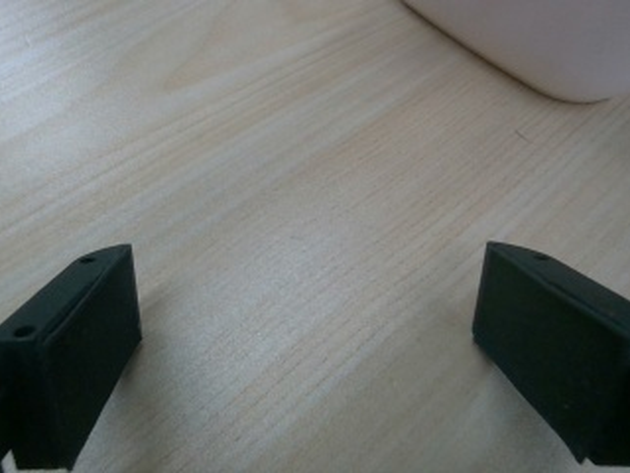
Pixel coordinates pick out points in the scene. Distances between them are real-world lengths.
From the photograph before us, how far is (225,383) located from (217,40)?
12.1 cm

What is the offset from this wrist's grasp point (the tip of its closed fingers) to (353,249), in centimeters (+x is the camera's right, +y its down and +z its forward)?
(1.2, -0.4, 0.4)

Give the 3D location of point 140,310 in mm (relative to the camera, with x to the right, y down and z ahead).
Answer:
(-44, 19, 104)

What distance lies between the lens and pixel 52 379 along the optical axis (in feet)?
0.187

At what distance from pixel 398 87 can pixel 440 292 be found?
7.5 centimetres

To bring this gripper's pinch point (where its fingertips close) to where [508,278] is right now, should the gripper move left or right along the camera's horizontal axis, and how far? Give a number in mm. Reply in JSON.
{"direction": "right", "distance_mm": 37}

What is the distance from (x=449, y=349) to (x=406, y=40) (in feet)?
0.378

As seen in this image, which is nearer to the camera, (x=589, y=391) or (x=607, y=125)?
(x=589, y=391)

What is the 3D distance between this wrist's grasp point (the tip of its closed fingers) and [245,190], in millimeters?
30

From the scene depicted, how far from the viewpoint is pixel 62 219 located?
11.3cm

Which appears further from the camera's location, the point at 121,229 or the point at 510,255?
the point at 121,229

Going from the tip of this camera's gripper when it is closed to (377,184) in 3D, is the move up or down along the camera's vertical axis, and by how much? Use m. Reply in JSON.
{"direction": "up", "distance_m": 0.023}

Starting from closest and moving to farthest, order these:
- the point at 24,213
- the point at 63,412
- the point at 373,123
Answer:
the point at 63,412 → the point at 24,213 → the point at 373,123

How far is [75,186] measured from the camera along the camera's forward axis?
11.9 cm

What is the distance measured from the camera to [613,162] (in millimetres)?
143

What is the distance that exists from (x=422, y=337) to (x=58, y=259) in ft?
0.317

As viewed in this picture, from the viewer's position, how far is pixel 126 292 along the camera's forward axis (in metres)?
0.081

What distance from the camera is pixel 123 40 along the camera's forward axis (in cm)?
15.0

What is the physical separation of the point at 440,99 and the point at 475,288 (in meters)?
0.069

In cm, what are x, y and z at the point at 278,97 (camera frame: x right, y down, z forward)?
(-1.3, -4.7, 14.3)

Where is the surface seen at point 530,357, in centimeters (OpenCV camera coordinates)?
(3.6, 2.1, 7.6)

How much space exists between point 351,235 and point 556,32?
0.087m

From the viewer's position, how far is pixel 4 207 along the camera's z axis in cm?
11.3

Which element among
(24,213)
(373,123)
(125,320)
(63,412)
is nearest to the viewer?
(63,412)

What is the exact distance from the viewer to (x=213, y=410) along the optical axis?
9.5 cm

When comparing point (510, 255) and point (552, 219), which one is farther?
point (552, 219)

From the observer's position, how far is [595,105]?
0.155 metres
